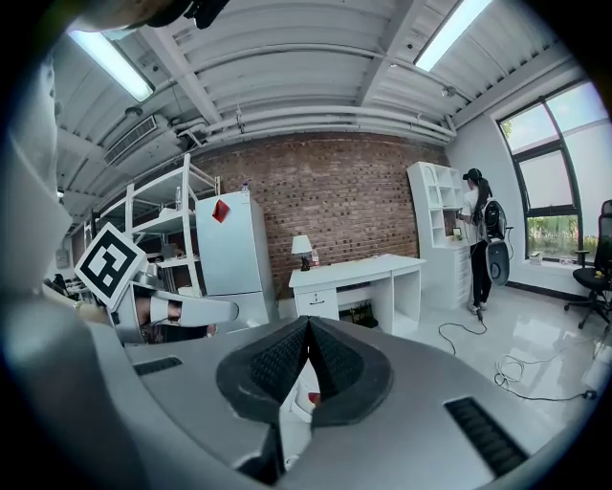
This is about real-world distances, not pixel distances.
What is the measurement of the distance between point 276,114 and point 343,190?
1219 millimetres

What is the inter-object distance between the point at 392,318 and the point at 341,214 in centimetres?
126.3

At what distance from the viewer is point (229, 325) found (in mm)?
1098

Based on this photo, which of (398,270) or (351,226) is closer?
(398,270)

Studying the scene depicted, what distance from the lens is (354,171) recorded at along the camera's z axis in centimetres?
173.7

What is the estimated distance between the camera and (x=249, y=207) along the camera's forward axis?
3.552 ft

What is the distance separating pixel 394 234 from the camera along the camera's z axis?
5.884ft

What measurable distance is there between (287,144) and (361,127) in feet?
3.48

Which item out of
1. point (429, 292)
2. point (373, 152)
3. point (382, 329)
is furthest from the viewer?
point (373, 152)

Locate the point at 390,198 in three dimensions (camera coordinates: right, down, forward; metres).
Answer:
(1.118, -0.648, 1.775)

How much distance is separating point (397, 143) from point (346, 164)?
1038 millimetres

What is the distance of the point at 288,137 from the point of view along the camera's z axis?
1675 millimetres

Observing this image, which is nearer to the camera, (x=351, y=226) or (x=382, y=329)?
(x=382, y=329)

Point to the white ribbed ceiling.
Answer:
(316, 87)

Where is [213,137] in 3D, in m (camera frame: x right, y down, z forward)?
(-1.201, -1.366, 1.361)

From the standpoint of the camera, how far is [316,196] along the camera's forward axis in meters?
1.72

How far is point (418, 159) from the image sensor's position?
70.52 inches

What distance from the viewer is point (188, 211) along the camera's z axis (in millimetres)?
1024
